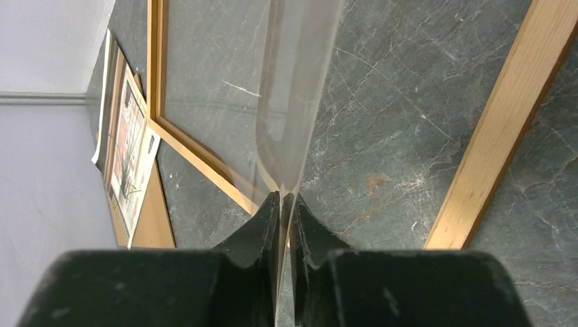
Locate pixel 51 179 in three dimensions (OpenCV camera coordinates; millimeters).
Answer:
(-661, 42, 817)

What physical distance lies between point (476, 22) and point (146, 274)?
7.08 inches

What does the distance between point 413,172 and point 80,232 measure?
94.9cm

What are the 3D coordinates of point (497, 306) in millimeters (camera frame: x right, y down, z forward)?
(22, 15, 30)

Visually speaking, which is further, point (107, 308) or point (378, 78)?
point (378, 78)

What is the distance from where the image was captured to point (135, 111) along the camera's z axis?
0.524m

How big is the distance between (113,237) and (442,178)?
3.144 feet

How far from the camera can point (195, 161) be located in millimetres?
349

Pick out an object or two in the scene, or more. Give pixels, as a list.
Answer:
- clear sheet (299,82)

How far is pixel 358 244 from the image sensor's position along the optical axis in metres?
0.218

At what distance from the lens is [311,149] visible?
0.781 feet

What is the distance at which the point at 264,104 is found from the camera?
271 millimetres

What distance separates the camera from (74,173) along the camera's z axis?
2.805ft

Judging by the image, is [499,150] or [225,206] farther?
[225,206]

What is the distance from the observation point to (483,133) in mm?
141

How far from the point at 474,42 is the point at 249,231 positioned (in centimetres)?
14.7

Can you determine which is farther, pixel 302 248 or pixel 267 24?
pixel 267 24

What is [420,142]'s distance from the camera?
0.175 meters
